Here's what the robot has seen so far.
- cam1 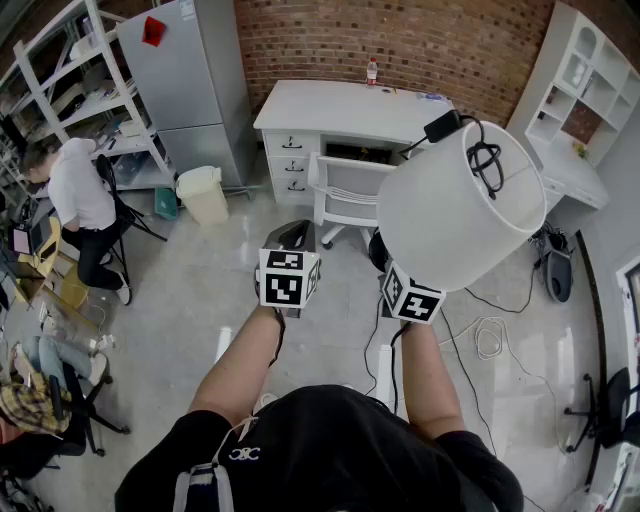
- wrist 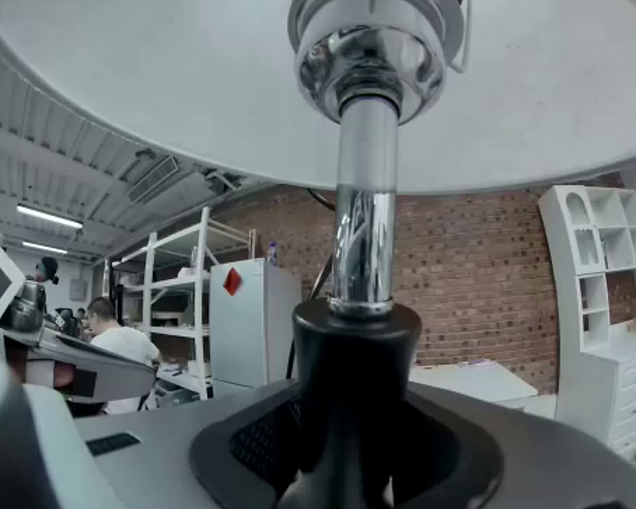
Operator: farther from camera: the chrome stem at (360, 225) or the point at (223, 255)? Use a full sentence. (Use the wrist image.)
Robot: Seen from the camera, of the chrome stem at (360, 225) and the point at (223, 255) the further one is the point at (223, 255).
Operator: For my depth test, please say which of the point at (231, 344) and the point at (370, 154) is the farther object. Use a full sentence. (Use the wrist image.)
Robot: Between the point at (231, 344) and the point at (370, 154), the greater distance from the camera belongs to the point at (231, 344).
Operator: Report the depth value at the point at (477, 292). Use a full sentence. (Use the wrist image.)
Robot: The camera sees the point at (477, 292) at a depth of 1.26 m.
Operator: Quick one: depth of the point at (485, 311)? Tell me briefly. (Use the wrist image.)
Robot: The camera depth at the point at (485, 311) is 1.20 m.
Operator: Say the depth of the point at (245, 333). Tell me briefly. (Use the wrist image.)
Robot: The depth of the point at (245, 333) is 1.30 m.
